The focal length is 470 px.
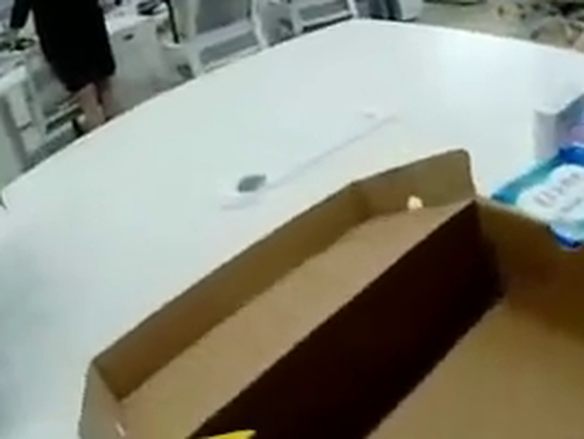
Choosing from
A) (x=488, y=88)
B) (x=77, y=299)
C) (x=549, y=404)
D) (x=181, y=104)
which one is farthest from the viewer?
(x=181, y=104)

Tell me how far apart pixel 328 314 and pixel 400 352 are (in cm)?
7.7

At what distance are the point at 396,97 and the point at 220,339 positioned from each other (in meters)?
0.512

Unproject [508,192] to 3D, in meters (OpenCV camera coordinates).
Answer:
(0.195, -0.026, 0.388)

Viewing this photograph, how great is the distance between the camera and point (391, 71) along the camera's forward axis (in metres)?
0.828

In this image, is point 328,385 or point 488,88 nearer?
point 328,385

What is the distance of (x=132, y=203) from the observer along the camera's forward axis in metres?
0.648

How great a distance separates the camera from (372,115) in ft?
2.238

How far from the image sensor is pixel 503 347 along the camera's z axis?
30.2 cm

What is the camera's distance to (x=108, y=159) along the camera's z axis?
0.816 m

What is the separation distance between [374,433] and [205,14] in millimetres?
2443

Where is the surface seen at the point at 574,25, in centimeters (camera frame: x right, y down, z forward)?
(225.2, -172.2, 315.6)

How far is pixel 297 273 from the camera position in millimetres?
407

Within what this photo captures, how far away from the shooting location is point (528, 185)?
15.57 inches

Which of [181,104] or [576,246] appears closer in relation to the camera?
[576,246]

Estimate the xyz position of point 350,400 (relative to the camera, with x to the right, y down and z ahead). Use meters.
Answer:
(0.032, 0.118, 0.287)

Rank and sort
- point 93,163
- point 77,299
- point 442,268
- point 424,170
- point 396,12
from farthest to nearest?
point 396,12, point 93,163, point 77,299, point 424,170, point 442,268

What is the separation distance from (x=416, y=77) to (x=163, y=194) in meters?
0.471

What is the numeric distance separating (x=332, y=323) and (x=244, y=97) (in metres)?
0.693

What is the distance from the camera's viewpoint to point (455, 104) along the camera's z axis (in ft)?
2.155

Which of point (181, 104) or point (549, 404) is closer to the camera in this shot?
point (549, 404)

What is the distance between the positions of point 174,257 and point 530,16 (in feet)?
14.092

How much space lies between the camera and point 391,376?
0.305 meters
